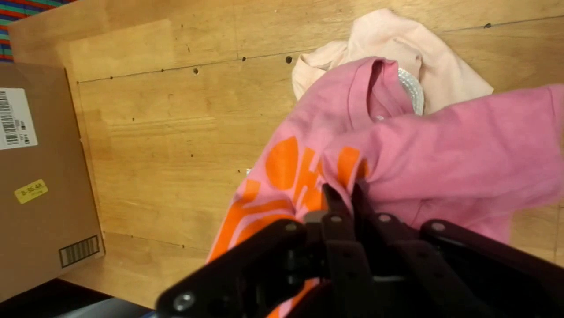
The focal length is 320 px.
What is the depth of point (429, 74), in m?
0.339
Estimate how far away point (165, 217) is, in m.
0.585
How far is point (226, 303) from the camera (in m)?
0.086
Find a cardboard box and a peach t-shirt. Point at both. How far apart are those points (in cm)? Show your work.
Cardboard box: at (44, 176), depth ≈ 59.1 cm
Peach t-shirt: at (440, 66), depth ≈ 33.3 cm
Difference across the image ≈ 61.1 cm
Depth difference = 59.1 - 33.3 = 25.8 cm
Straight-line distance = √(difference across the image² + depth difference²) = √(61.1² + 25.8²) = 66.3 cm
